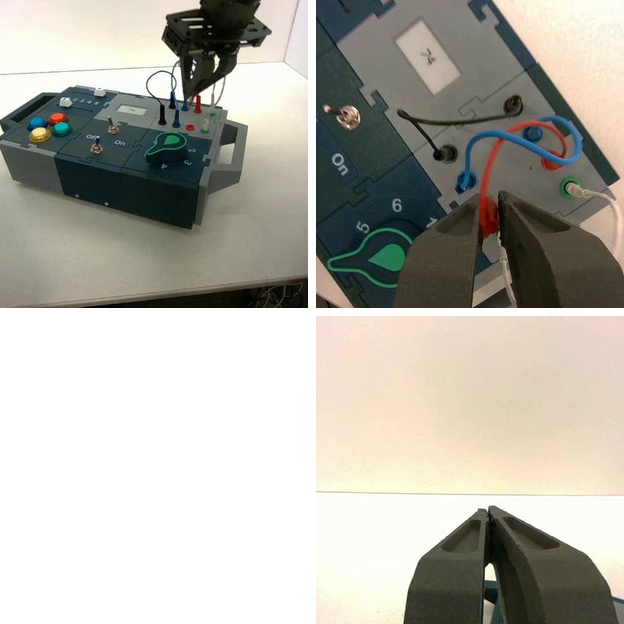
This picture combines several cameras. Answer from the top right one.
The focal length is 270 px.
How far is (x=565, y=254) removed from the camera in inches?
2.93

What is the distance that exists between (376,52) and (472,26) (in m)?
0.072

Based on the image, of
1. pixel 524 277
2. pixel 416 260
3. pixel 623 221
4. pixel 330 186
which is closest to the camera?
pixel 416 260

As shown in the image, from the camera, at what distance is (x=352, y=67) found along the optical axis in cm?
20.1

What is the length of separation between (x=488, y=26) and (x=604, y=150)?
6.63 inches

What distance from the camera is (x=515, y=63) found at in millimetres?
194

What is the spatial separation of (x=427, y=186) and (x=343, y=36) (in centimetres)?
12.6

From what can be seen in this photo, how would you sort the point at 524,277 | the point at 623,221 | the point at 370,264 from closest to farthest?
the point at 524,277 < the point at 370,264 < the point at 623,221

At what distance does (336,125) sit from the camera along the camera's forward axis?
0.204m

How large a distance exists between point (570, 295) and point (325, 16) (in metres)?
0.230

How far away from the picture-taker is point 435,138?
0.649ft

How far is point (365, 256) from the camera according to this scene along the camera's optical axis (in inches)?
7.34

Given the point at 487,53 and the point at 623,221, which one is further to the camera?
the point at 623,221

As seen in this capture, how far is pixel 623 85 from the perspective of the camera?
265mm

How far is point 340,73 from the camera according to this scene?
20.1cm

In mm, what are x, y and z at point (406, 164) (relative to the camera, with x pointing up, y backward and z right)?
(-8, -201, -47)

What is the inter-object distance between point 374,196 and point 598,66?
0.240 m

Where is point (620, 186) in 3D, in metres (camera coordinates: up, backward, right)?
(-0.033, -0.270, 0.150)

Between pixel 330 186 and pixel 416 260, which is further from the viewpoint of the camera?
pixel 330 186

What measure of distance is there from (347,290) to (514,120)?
18.2cm

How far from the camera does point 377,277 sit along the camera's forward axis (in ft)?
0.613

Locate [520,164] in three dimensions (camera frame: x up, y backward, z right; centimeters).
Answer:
(-0.7, -19.3, 3.6)
